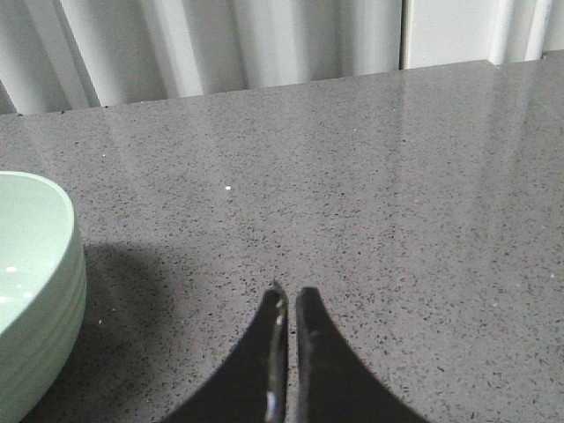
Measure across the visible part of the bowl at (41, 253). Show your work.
Physical size ~ 12.8 cm
Opposite edges: (43, 178), (43, 394)
Apparent size = 394 - 178 = 216 px
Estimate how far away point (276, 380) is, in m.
0.07
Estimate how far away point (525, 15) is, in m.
0.56
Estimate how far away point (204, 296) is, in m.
0.31
